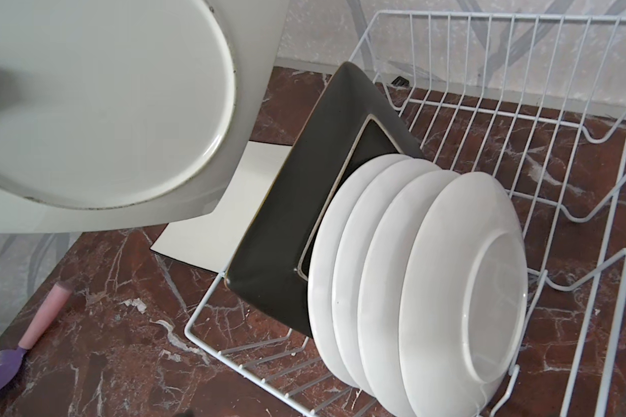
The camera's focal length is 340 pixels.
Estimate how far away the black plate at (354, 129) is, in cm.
26.6
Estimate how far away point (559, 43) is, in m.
0.434
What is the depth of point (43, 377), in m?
0.493
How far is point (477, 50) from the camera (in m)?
0.494
